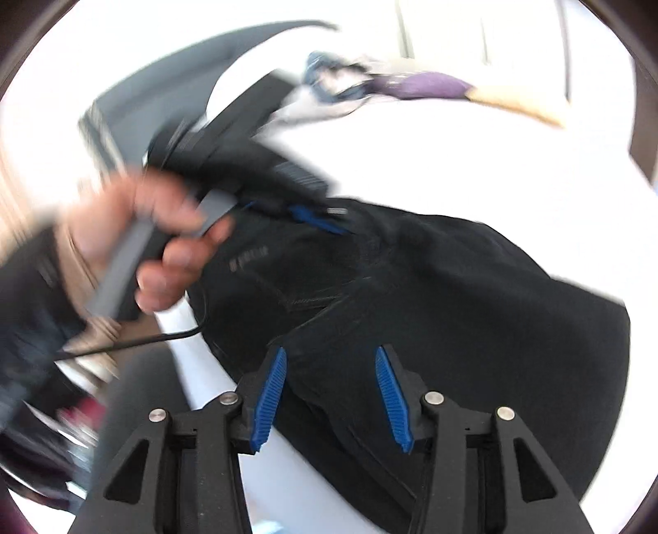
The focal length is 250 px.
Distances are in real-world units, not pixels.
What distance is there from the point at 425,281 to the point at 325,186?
11.9cm

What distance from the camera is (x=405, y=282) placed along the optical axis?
0.21 meters

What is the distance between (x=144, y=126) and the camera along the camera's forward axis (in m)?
0.91

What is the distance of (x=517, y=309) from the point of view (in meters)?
0.17

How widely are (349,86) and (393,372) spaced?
3.488ft

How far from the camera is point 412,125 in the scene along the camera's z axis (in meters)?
0.56

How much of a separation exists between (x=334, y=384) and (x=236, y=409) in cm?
10.8

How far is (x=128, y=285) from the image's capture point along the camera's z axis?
118mm

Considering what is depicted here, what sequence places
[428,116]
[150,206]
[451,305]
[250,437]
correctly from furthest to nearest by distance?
[428,116], [451,305], [150,206], [250,437]

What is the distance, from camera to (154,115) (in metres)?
0.91

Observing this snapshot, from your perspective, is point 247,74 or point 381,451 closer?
point 381,451

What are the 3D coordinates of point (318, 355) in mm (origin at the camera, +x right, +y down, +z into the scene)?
(-9, 53, 187)

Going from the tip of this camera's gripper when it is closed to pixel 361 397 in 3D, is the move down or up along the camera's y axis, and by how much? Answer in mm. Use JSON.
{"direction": "down", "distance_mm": 41}

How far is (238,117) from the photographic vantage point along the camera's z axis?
12.4 centimetres

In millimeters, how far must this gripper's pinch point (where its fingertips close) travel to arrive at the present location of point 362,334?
69

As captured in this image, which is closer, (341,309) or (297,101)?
(341,309)

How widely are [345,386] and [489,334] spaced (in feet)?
0.39

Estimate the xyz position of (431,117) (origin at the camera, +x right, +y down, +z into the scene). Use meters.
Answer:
(0.300, -0.496, 0.591)

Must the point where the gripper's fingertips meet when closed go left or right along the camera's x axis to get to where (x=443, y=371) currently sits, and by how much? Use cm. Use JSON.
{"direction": "right", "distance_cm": 8.0}

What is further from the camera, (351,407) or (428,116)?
(428,116)

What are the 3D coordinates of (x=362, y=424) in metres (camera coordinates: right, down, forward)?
(0.022, 0.093, 0.150)

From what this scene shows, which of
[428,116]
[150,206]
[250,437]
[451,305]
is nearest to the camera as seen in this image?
[250,437]

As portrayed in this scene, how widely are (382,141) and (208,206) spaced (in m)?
0.50

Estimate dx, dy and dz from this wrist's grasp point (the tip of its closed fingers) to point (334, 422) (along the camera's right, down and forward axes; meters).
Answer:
(0.002, 0.055, 0.023)

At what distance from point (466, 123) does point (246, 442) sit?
0.79 meters

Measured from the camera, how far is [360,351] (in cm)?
18.5

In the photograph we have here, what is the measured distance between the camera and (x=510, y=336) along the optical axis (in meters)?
0.16
